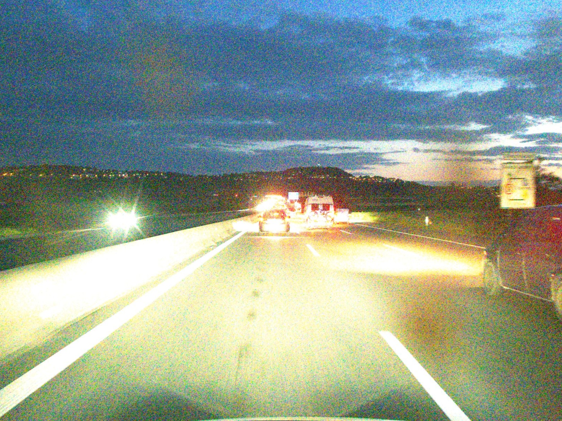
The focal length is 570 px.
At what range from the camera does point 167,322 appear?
753 centimetres

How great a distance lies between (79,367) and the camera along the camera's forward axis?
5404 millimetres

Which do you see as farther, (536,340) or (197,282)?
(197,282)

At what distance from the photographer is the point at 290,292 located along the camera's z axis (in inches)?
409

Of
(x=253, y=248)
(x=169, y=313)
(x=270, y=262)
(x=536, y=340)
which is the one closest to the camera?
(x=536, y=340)

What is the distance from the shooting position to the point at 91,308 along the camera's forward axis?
8483 millimetres

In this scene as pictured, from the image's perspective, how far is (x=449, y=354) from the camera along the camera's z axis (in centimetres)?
609

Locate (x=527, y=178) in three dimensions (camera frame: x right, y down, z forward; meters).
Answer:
(15.25, -1.92, 35.13)

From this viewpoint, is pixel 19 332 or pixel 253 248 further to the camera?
pixel 253 248

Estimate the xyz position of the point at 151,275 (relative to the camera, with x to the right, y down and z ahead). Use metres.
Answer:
(-2.83, 1.36, 12.39)

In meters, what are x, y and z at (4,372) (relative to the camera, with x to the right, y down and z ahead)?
(-2.56, 1.43, 5.25)

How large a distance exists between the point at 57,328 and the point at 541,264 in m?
6.92

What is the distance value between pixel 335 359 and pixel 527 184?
3295cm

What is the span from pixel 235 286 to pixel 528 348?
6.15 metres

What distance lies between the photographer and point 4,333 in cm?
587

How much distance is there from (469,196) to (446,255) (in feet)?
60.3

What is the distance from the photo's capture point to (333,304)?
9122 mm

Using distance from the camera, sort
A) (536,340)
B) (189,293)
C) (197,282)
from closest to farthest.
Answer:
1. (536,340)
2. (189,293)
3. (197,282)

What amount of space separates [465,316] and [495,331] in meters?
1.00

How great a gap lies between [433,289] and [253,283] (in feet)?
11.6

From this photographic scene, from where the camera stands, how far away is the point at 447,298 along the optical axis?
9900 millimetres

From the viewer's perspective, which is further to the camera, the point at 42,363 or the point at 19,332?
the point at 19,332

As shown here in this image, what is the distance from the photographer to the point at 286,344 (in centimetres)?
644
